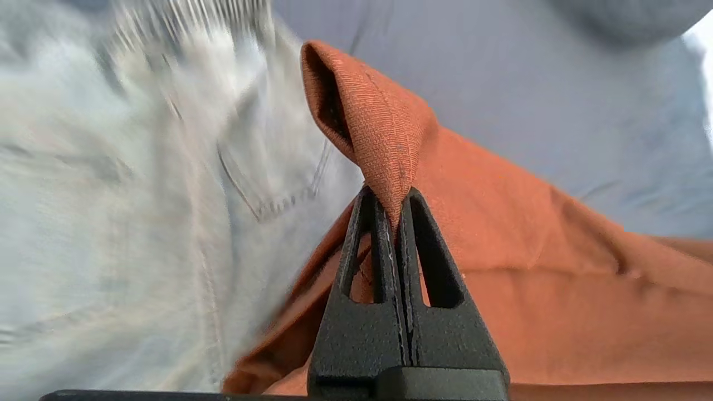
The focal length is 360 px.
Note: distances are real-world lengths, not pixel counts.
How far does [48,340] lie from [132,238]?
98 mm

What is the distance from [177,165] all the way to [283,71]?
0.185 m

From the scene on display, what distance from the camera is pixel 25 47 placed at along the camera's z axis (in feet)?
0.926

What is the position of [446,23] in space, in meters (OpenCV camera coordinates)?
(0.133, -0.271, 0.531)

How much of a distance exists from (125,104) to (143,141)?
1.28 inches

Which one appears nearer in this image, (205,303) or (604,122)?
(205,303)

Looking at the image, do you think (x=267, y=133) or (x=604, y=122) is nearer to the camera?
(x=267, y=133)

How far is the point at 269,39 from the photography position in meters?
0.424

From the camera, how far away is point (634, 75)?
2.128ft

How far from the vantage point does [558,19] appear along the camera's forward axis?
0.585 metres

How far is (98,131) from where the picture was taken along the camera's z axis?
29.2 cm

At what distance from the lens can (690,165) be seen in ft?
2.324

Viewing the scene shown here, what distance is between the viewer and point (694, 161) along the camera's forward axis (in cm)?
70.9

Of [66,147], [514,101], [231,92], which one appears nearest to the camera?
[66,147]

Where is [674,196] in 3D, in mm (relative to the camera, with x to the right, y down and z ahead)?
(643, -21, 720)

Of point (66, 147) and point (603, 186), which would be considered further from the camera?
point (603, 186)

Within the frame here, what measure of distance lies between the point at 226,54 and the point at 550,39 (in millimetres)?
500

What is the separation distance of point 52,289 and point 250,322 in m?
0.159

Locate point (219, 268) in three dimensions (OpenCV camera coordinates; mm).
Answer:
(-127, 58, 335)

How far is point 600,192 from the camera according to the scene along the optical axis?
0.671m

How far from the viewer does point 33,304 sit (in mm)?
279

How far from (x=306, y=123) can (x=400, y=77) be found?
0.196m

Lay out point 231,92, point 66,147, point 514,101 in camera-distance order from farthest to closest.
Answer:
point 514,101, point 231,92, point 66,147
